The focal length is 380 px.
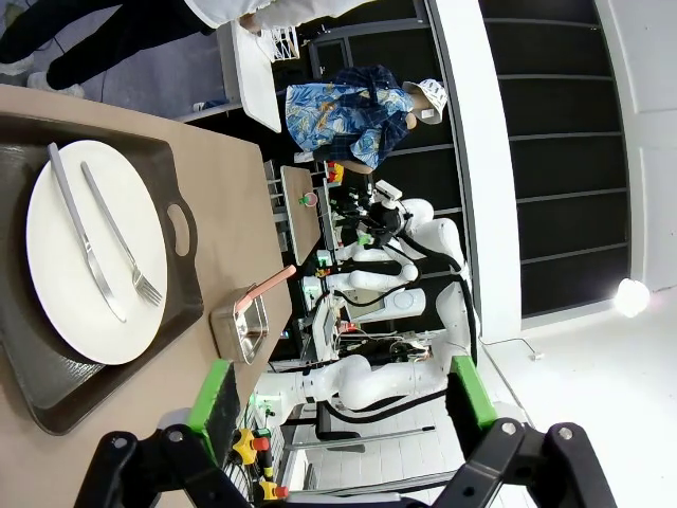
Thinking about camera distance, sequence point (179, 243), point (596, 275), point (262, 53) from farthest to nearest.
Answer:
point (596, 275)
point (262, 53)
point (179, 243)

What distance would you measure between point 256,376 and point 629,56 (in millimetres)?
5894

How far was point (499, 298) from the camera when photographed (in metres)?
4.812

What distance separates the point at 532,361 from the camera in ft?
13.696

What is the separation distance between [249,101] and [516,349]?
4.561 m

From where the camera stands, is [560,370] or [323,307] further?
[560,370]

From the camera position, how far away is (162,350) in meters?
0.460

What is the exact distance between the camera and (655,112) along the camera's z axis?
11.574 feet

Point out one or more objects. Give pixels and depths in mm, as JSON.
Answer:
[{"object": "plate", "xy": [99, 253], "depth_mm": 379}]

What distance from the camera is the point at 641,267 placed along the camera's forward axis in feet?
14.880

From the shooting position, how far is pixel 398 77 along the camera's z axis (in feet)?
14.581

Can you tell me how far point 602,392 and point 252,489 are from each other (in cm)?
384.6

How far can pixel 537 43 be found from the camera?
13.293ft

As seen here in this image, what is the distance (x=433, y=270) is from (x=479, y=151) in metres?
1.703

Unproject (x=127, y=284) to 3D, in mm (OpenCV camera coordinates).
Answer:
(-258, 30, 425)

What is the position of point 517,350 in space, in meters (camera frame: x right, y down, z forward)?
(2.320, 1.167, 4.485)

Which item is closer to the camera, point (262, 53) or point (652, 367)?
point (262, 53)

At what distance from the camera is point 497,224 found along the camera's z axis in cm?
461.5
